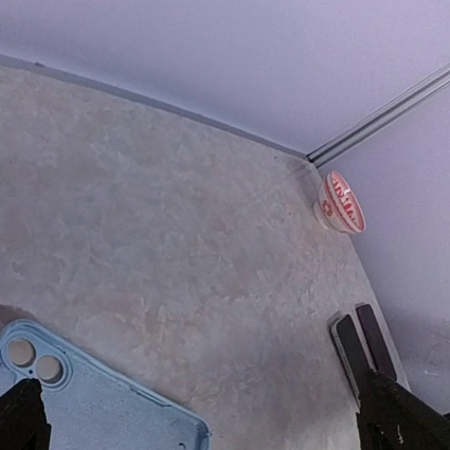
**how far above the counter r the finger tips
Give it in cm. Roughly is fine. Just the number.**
12

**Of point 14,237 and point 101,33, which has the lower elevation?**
point 14,237

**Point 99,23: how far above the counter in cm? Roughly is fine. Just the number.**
5

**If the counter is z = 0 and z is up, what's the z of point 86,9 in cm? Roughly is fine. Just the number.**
6

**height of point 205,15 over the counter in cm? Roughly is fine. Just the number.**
11

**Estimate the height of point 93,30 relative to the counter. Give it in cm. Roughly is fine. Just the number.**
4

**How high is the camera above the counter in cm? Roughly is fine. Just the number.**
19

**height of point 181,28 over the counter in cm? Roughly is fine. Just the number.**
8

